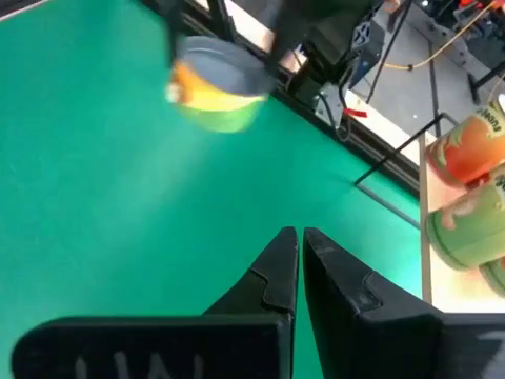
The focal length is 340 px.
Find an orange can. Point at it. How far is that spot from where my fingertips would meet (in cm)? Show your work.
Where the fingertips would meet: at (308, 247), depth ≈ 10.9 cm
Orange can: at (490, 138), depth ≈ 36.7 cm
Forward = object depth - fingertip depth = 36.7 - 10.9 = 25.8 cm
Right of the fingertips ≈ 22.2 cm
Down from the fingertips ≈ -7.3 cm
Total distance = sqrt(forward^2 + right^2 + down^2) = sqrt(25.8^2 + 22.2^2 + (-7.3)^2) = 34.8 cm
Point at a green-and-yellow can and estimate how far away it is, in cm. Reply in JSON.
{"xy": [217, 90], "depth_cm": 21.2}
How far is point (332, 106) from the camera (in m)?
0.614
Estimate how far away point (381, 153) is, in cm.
63.4
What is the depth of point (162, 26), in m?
0.530
